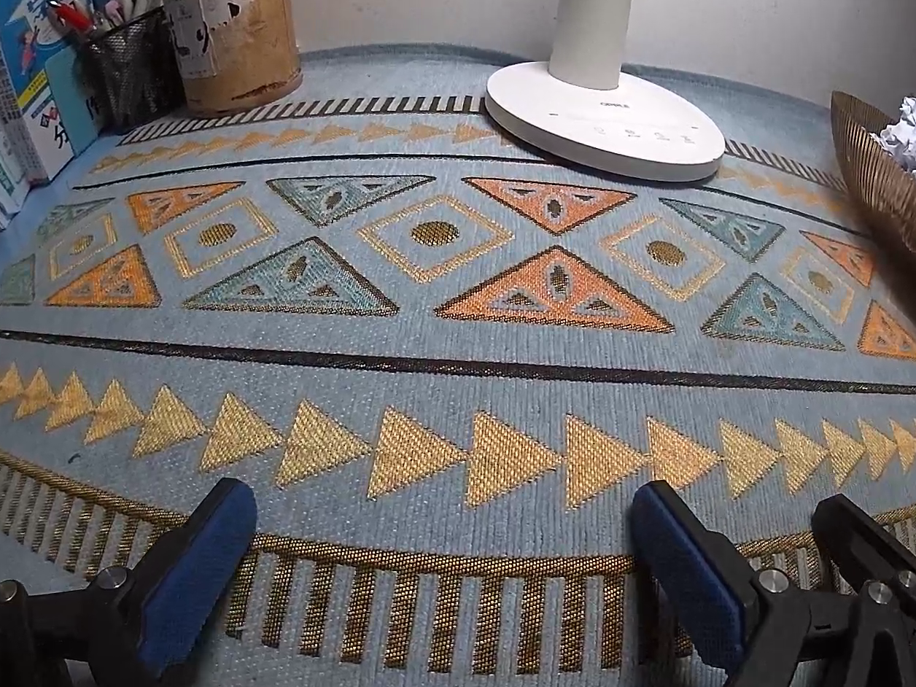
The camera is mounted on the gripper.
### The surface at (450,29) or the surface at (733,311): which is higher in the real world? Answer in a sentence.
The surface at (450,29) is higher.

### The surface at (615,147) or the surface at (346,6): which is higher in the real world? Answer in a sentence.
It's the surface at (346,6).

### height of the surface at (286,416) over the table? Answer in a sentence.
It's 0.0 cm up.

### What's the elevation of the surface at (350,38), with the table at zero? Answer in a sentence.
Its height is 2.6 cm.

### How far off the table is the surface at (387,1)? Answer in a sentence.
It's 5.8 cm up.

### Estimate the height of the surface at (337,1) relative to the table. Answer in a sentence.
It's 6.1 cm up.

